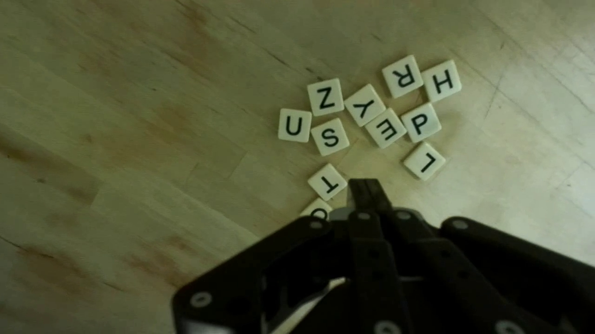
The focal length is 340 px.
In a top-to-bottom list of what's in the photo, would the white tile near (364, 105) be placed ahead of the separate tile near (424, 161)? Yes.
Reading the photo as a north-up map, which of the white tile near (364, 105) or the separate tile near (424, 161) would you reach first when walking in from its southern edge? The separate tile.
